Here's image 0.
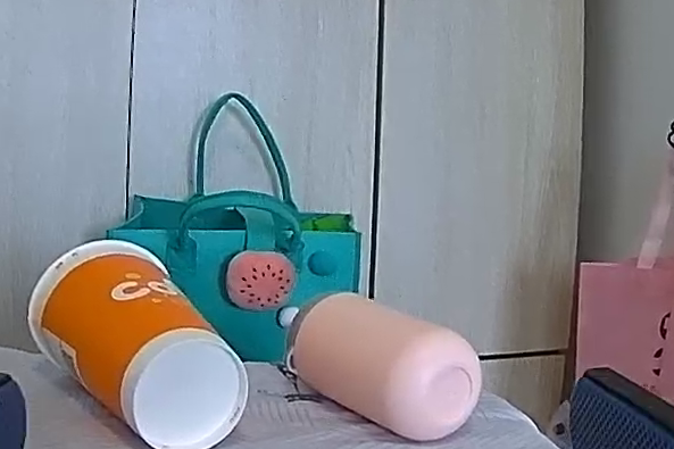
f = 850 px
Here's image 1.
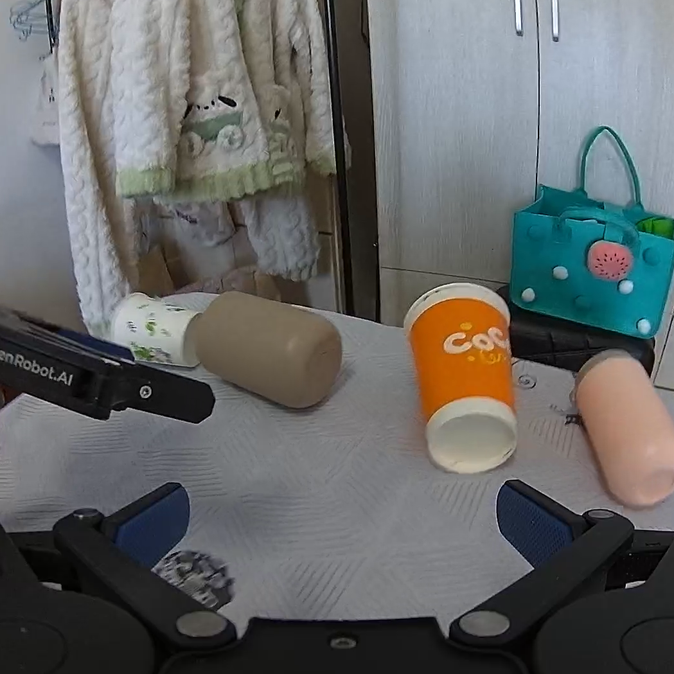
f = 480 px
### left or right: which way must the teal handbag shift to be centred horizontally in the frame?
Left

